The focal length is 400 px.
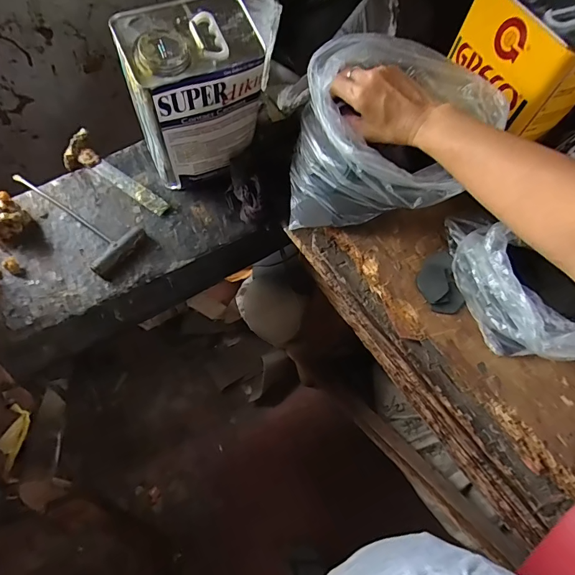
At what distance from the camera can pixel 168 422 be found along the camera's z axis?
49.28 inches

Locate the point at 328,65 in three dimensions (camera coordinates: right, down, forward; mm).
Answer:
(45, -243, 438)

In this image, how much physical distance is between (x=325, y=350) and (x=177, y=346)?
1.857 feet

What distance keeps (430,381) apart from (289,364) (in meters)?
0.850

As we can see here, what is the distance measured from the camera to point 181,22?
1.550ft

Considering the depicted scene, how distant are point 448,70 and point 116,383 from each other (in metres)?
1.219

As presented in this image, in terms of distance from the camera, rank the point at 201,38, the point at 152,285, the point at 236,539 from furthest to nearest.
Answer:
the point at 236,539 > the point at 152,285 > the point at 201,38

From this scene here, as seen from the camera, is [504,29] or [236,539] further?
[236,539]

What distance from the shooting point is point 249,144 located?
0.606 metres

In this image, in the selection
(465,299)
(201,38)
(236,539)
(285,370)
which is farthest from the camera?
(285,370)

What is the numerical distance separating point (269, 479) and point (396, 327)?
803mm

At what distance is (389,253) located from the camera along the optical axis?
1.818 ft

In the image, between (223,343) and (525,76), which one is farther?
(223,343)

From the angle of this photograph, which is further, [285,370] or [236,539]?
[285,370]

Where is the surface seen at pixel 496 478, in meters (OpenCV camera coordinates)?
(0.259, 0.236, 0.496)

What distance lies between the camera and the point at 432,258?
1.814ft

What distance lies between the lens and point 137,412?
1.250 m

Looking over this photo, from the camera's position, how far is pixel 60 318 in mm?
556

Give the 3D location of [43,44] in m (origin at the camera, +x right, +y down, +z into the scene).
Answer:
(-0.477, -0.475, 0.783)

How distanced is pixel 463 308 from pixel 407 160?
206 mm

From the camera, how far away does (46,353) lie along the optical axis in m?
0.565

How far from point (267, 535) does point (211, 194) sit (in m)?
0.932

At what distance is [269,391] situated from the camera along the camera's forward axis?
1.340 meters
